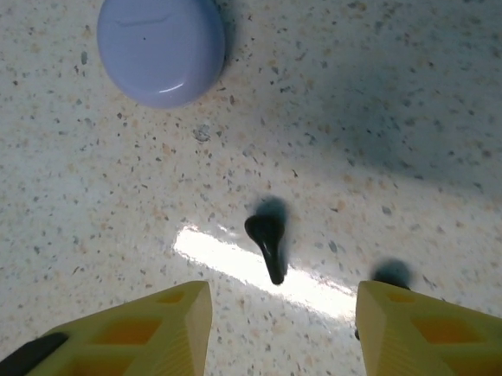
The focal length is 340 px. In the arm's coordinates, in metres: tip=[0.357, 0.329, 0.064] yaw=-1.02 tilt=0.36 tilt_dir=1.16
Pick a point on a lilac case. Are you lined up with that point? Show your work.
Lilac case: pixel (161, 36)
Going straight down, the gripper lands at: (308, 235)
Offset right in the picture ≈ -0.048 m
Offset up in the picture ≈ 0.078 m
Picture right, in the arm's axes = (cos(yaw), sin(yaw)) = (cos(-1.02), sin(-1.02)) = (0.523, -0.852)
Picture up, in the arm's axes = (-sin(yaw), cos(yaw)) = (0.852, 0.523)
Move = offset right × picture right + offset up × picture up = -0.048 × (0.523, -0.852) + 0.078 × (0.852, 0.523) = (0.041, 0.082) m
Goal = tip + move = (0.357, 0.329) + (0.041, 0.082) = (0.398, 0.411) m
Length of the move = √(0.041² + 0.082²) = 0.092 m
Lined up (within 0.02 m)? 0.092 ≥ 0.02, so no
